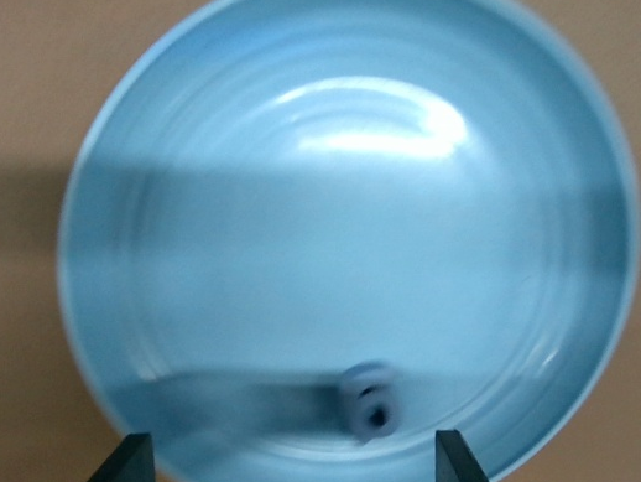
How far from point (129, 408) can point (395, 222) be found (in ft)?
0.38

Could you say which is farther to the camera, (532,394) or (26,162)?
(532,394)

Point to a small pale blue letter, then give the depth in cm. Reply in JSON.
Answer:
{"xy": [366, 404], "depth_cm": 18.6}

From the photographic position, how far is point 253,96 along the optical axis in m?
0.17

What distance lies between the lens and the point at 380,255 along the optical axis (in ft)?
0.60

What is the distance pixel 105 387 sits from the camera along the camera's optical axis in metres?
0.16

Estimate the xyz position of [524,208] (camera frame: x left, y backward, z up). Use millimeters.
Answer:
(-78, -183, 12)

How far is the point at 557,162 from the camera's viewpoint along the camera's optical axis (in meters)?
0.18

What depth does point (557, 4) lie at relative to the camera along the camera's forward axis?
0.570 feet

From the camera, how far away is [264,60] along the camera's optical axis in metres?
0.16

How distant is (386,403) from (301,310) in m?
0.05

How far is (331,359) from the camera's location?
7.43 inches

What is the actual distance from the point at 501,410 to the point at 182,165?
0.16 meters

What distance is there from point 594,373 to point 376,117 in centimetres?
12.6

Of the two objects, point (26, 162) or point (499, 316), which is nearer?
point (26, 162)

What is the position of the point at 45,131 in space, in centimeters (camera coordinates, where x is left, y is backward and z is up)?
(9.4, -16.6, 3.7)

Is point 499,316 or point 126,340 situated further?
point 499,316

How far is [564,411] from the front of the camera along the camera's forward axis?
0.589 feet
